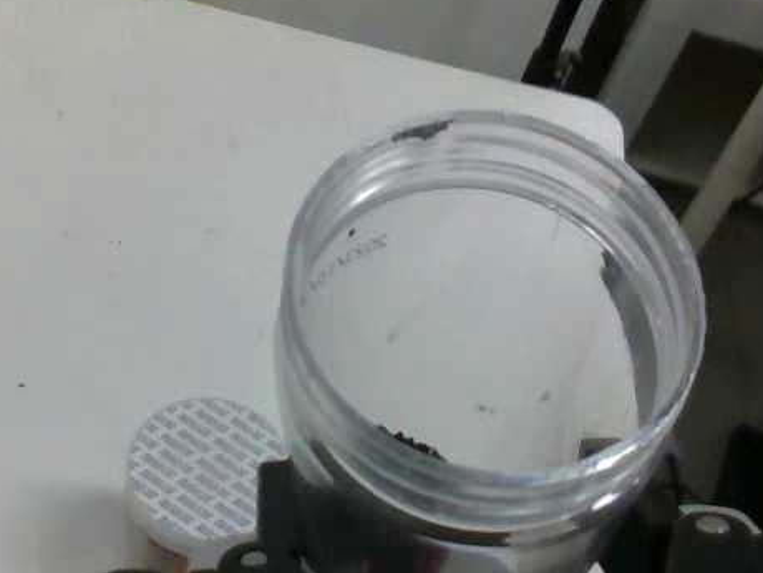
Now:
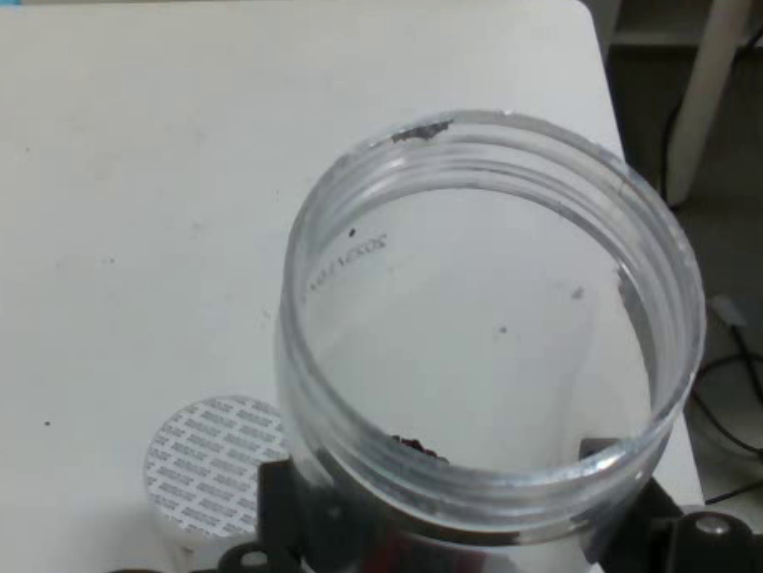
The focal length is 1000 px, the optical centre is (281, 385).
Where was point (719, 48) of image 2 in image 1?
[718, 194]
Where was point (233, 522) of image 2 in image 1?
[207, 524]
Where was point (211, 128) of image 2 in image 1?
[245, 142]
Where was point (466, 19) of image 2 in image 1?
[507, 104]
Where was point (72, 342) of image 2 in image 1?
[64, 313]
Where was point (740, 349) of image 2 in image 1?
[672, 479]
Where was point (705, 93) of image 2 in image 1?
[696, 232]
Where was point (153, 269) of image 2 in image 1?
[160, 262]
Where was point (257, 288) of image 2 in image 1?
[257, 305]
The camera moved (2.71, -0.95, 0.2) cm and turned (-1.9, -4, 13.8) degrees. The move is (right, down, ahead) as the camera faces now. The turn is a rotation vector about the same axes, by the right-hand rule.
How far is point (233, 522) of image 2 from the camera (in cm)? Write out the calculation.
In image 1: (207, 524)
Lens distortion: small
Corrected for the turn = (207, 524) rotated by (1.9, 4, -13.8) degrees = (308, 496)
Disparity in x = 308 - 233 = 75 px
Pixels from centre = 308 - 281 = 27 px
Depth = (focal length * move right - pixels from centre * move ahead) / disparity = (1000 * 2.71 - 27 * 0.2) / 75 = (2710 - 5.4) / 75 = 2704.6 / 75 = 36.1 cm
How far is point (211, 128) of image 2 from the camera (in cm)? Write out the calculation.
In image 1: (245, 142)
Lens distortion: small
Corrected for the turn = (245, 142) rotated by (1.9, 4, -13.8) degrees = (253, 115)
Disparity in x = 253 - 211 = 42 px
Pixels from centre = 253 - 281 = -28 px
Depth = (focal length * move right - pixels from centre * move ahead) / disparity = (1000 * 2.71 - (-28) * 0.2) / 42 = (2710 - (-5.6)) / 42 = 2715.6 / 42 = 64.7 cm
